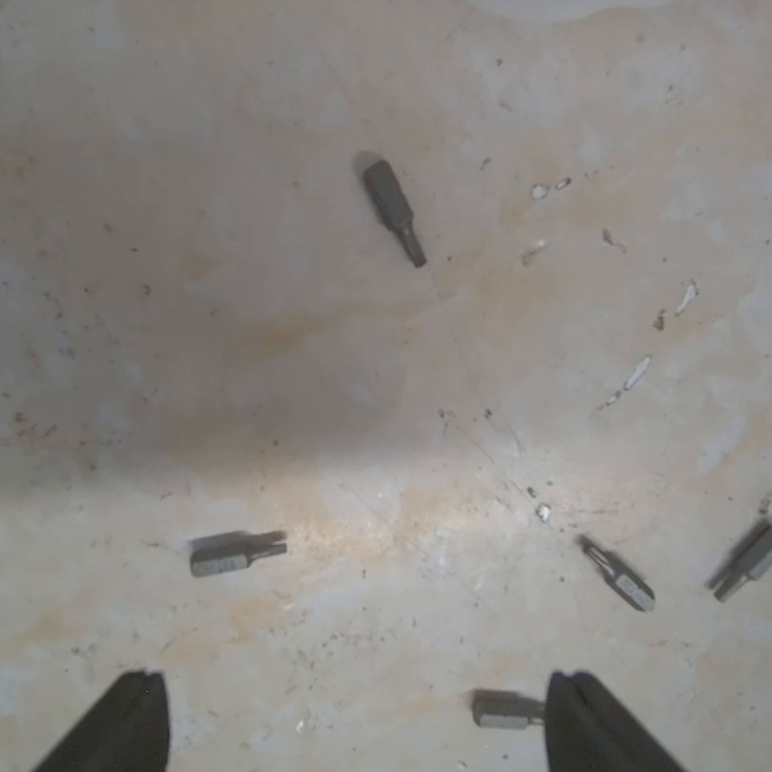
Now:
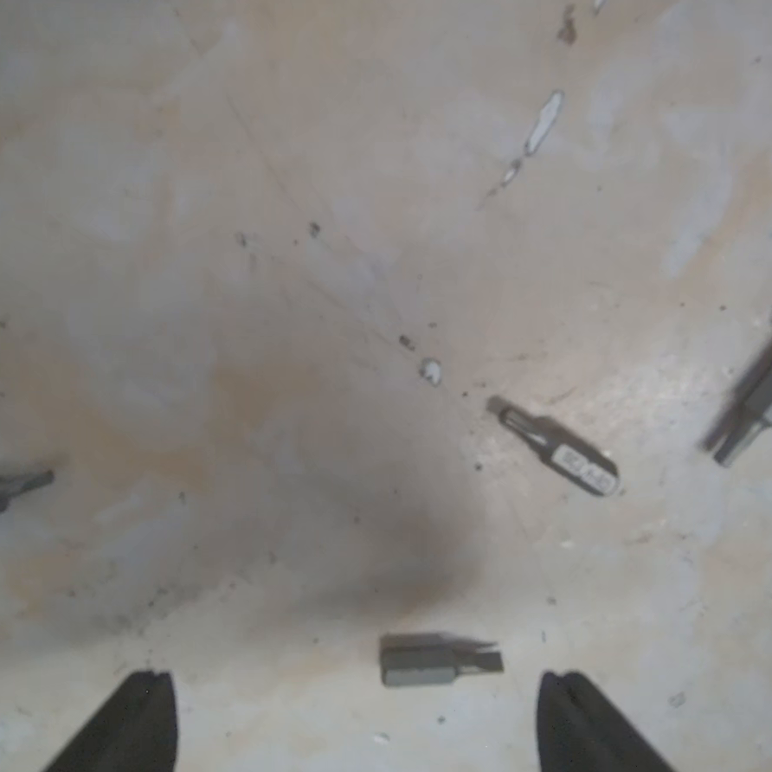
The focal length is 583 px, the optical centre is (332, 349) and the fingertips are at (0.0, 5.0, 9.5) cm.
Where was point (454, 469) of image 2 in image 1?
[547, 578]
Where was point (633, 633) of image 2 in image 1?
[646, 709]
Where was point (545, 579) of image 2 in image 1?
[593, 663]
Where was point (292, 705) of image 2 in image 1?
[404, 733]
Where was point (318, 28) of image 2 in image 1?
[515, 298]
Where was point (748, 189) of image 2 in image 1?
[753, 429]
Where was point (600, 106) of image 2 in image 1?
[672, 368]
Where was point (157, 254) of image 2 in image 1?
[386, 414]
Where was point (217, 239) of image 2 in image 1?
[426, 411]
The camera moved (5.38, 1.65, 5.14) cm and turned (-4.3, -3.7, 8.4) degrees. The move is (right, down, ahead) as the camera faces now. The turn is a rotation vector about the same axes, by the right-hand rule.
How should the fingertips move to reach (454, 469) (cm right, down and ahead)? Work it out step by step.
In image 1: (547, 578)
Lens distortion: small
Corrected for the turn = (547, 578) rotated by (4.3, 3.7, -8.4) degrees = (613, 498)
Disparity in x = 613 − 454 = 159 px
Pixels from centre = 613 − 332 = 281 px
Depth = (focal length × move right − pixels from centre × move ahead) / disparity = (583 × 5.38 − 281 × 5.14) / 159 = (3136.54 − 1444.34) / 159 = 1692.2 / 159 = 10.6 cm
Right of the camera = (x − centre x) × depth / focal length = (454 − 332) × 10.6 / 583 = 2.2 cm
Down from the camera = (y − centre y) × depth / focal length = (469 − 349) × 10.6 / 583 = 2.2 cm
From the fingertips = (right, down, depth) − fingertips = (2.2, 2.2, 10.6) − (0.0, 5.0, 9.5) = (2.2, -2.8, 1.1) cm
Between the fingers? no
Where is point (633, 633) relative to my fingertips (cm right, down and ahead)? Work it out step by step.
In image 1: (646, 709)
Lens distortion: small
Corrected for the turn = (646, 709) rotated by (4.3, 3.7, -8.4) degrees = (729, 613)
Disparity in x = 729 − 633 = 96 px
Pixels from centre = 729 − 332 = 397 px
Depth = (focal length × move right − pixels from centre × move ahead) / disparity = (583 × 5.38 − 397 × 5.14) / 96 = (3136.54 − 2040.58) / 96 = 1095.96 / 96 = 11.4 cm
Right of the camera ≈ 5.8 cm
Down from the camera ≈ 5.2 cm
From the fingertips = (right, down, depth) − fingertips = (5.8, 5.2, 11.4) − (0.0, 5.0, 9.5) = (5.8, 0.2, 1.9) cm
Between the fingers? no
